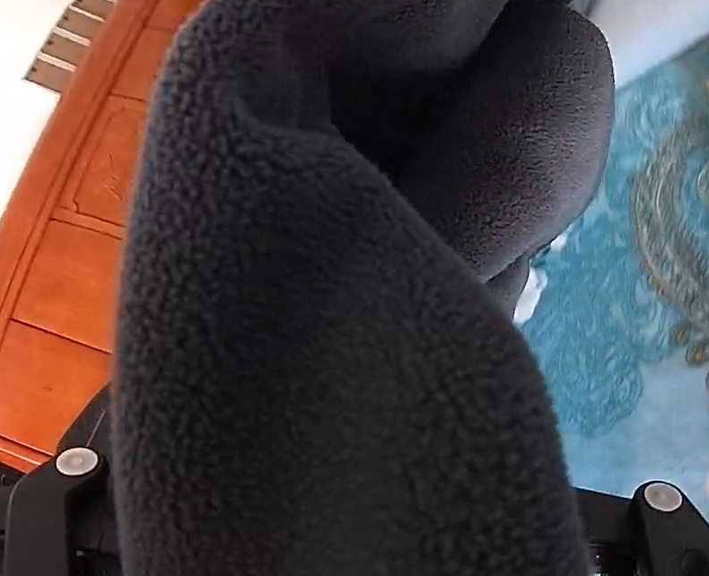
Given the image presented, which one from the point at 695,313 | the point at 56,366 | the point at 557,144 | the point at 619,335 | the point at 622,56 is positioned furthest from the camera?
the point at 56,366

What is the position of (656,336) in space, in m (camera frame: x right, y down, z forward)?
(0.235, 0.044, 0.381)

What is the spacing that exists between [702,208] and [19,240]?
1310 millimetres

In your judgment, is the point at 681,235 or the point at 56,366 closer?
the point at 681,235

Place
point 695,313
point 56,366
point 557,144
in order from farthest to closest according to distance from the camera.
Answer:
1. point 56,366
2. point 695,313
3. point 557,144

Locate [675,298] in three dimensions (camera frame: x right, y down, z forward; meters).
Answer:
(0.250, 0.016, 0.376)

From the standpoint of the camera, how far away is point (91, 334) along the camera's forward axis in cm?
114.2

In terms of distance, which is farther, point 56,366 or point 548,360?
point 56,366

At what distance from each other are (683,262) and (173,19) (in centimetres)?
155.4

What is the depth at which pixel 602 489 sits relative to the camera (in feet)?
1.23

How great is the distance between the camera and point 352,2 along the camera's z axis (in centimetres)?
7.2

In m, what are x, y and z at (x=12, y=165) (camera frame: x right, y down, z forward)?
(-0.936, -0.317, 1.271)

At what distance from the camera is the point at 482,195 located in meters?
0.10

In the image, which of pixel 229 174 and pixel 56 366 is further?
pixel 56 366

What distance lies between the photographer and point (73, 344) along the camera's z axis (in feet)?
3.67

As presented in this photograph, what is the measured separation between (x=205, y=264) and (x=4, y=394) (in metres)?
1.25

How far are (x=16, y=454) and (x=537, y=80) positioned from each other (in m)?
1.26

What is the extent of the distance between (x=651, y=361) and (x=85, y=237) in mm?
1199

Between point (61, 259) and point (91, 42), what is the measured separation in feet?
2.25

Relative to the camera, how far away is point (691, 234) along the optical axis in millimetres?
377

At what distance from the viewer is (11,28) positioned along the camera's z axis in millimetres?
1318

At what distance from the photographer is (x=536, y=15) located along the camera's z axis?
0.10 metres

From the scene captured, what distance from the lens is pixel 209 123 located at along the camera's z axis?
0.06 meters
